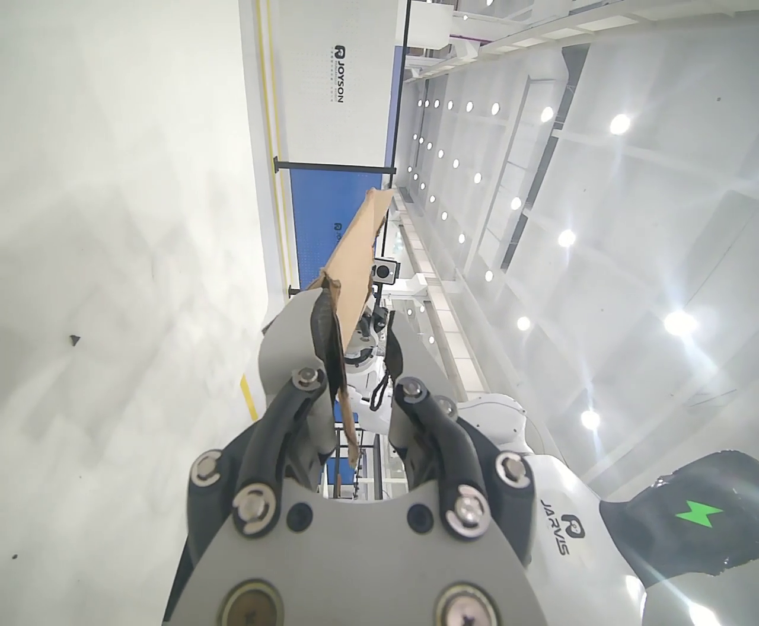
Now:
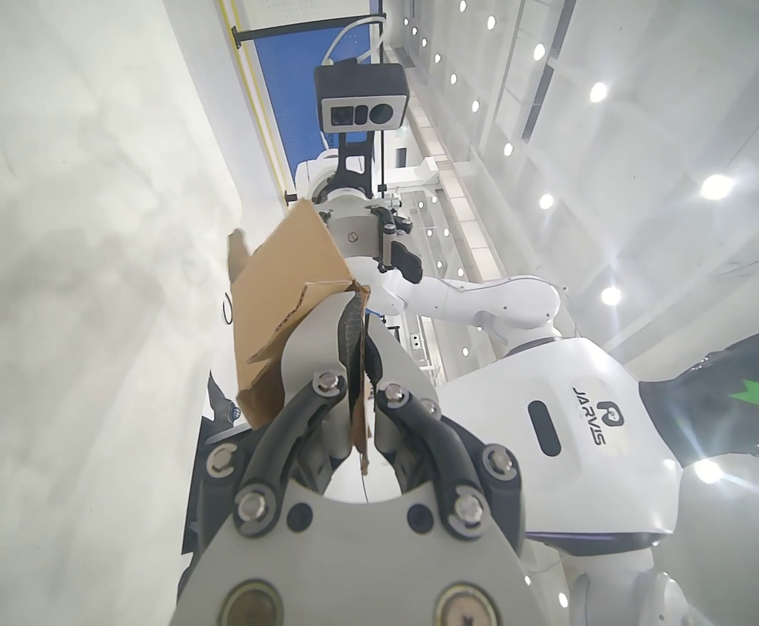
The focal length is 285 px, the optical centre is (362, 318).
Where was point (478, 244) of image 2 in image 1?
[463, 354]
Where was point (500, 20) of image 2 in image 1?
[485, 176]
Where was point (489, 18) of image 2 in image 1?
[476, 174]
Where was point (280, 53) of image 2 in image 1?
[309, 183]
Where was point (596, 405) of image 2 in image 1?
[561, 517]
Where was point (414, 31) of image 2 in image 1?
[415, 176]
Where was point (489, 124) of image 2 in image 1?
[473, 254]
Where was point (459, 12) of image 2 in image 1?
[452, 167]
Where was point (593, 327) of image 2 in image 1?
[576, 449]
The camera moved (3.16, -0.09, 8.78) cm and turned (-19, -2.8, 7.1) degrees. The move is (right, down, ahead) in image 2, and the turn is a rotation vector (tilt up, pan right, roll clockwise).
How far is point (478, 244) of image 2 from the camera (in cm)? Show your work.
Match in image 1: (463, 354)
Lens distortion: small
With the camera's turn undone = (463, 354) rotated by (19, 2.8, -7.1) degrees = (479, 244)
Shift in x = 479 - 478 = 1 px, too small to triangulate
Estimated depth ~ 538.7 cm
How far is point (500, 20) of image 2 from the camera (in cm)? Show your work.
Match in image 1: (485, 176)
Lens distortion: too large to triangulate
Estimated depth ~ 405.3 cm
